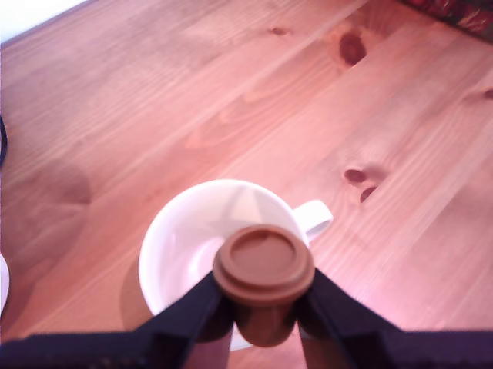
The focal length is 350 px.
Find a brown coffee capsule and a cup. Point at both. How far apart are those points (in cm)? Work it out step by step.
Brown coffee capsule: pixel (264, 268), depth ≈ 9.9 cm
Cup: pixel (187, 232), depth ≈ 20.1 cm
Difference in the image plane ≈ 4.0 cm
Depth difference = 20.1 - 9.9 = 10.2 cm
Total distance = √(difference in the image plane² + depth difference²) = √(4.0² + 10.2²) = 11.0 cm
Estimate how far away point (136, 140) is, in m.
0.279
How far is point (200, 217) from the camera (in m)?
0.193
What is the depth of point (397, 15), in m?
0.357
